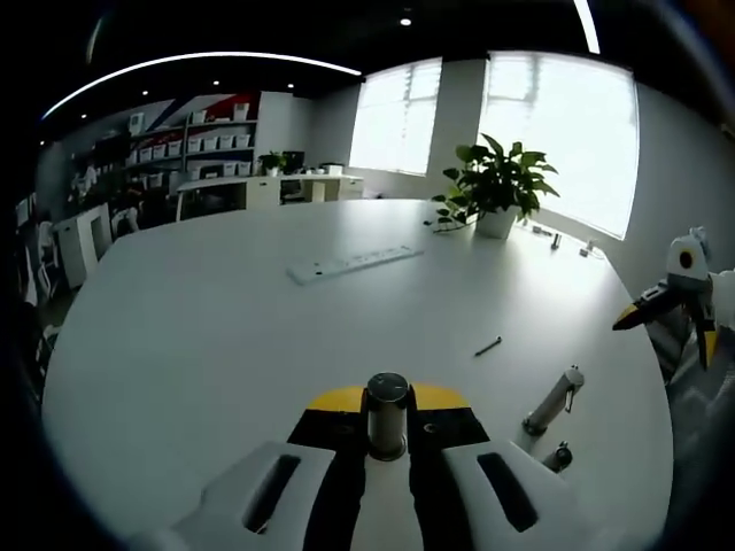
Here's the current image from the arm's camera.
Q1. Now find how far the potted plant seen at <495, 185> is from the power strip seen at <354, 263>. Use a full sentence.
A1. In the real scene, the power strip seen at <354, 263> and the potted plant seen at <495, 185> are separated by 561 mm, point to point.

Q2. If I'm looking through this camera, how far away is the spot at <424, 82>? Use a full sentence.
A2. From the lens, the spot at <424, 82> is about 2471 mm away.

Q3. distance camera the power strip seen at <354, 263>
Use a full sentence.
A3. Relative to the camera, the power strip seen at <354, 263> sits at a depth of 416 mm.

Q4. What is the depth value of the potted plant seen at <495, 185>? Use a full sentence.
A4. Relative to the camera, the potted plant seen at <495, 185> sits at a depth of 681 mm.

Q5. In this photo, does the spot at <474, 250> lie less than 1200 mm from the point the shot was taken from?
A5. Yep

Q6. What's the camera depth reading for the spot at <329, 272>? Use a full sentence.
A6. The camera is separated from the spot at <329, 272> by 372 mm.

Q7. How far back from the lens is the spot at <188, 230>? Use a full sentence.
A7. The scene depth at the spot at <188, 230> is 499 mm.

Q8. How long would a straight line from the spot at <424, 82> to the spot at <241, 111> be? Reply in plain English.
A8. Straight-line distance, the spot at <424, 82> to the spot at <241, 111>: 3464 mm.

